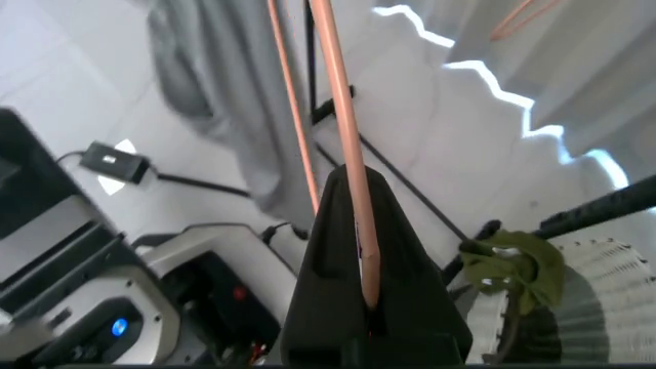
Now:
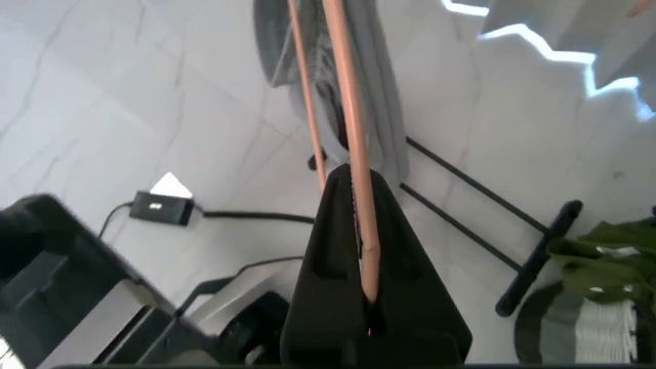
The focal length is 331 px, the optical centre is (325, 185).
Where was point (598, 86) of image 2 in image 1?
[532, 128]
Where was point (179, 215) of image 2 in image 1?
[133, 172]
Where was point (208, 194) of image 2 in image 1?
[163, 159]
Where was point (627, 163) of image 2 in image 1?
[542, 196]
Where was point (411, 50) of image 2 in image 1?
[383, 63]
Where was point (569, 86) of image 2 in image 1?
[508, 123]
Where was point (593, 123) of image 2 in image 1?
[523, 158]
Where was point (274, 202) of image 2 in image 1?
[229, 176]
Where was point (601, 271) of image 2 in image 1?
[491, 265]
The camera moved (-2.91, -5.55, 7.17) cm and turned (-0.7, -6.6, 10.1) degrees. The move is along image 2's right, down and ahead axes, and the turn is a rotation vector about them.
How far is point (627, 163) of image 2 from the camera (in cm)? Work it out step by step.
Same point in image 1: (542, 196)
Lens distortion: too large to triangulate
Depth ~ 98.7 cm
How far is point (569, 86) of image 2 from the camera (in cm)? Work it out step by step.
Same point in image 1: (508, 123)
Lens distortion: small
Corrected for the turn = (508, 123) rotated by (0.7, 6.6, -10.1) degrees = (546, 77)
Disparity in x = 546 - 569 = -23 px
Pixels from centre = 546 - 325 = 221 px
Depth = (focal length * move right - pixels from centre * move ahead) / disparity = (331 * (-2.91) - 221 * 7.17) / (-23) = (-963.21 - 1584.57) / (-23) = -2547.78 / (-23) = 110.8 cm
